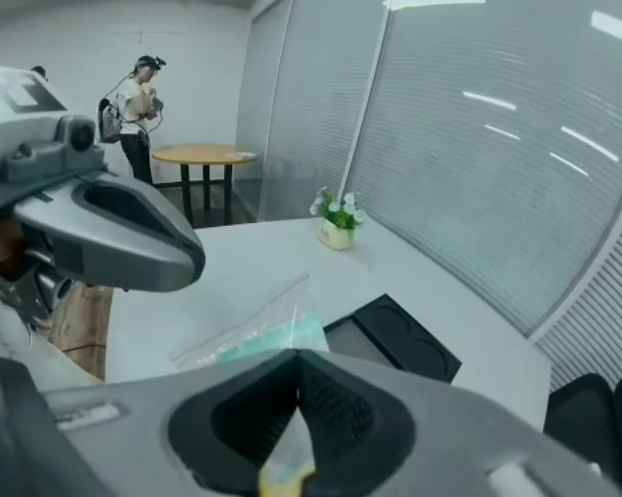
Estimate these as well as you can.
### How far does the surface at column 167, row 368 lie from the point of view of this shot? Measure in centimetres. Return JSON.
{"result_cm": 25.5}

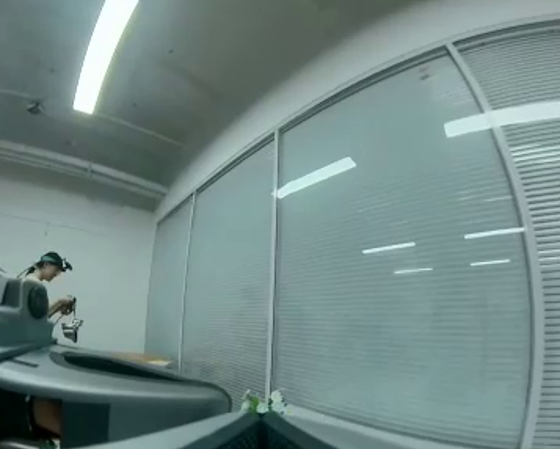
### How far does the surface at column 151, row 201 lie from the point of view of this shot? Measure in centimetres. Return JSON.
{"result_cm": 338.8}

